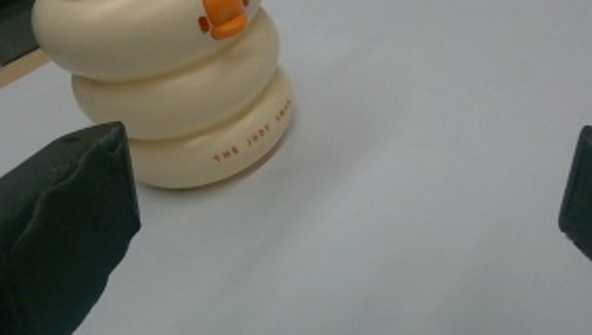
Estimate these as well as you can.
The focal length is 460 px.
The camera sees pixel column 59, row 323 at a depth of 7.1 cm.
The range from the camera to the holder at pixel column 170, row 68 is 18.4 cm.
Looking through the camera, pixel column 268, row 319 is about 17.0 cm away.
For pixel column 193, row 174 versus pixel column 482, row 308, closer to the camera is pixel column 482, row 308.
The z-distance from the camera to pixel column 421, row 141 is 22.3 cm.
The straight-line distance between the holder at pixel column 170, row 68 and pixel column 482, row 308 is 14.8 cm.
